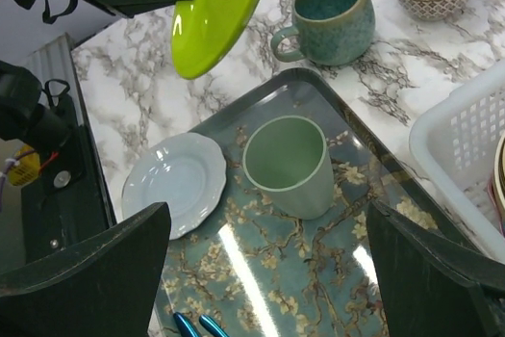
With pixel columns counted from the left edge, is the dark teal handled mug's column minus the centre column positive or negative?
positive
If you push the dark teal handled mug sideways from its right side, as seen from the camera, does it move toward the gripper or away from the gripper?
toward the gripper
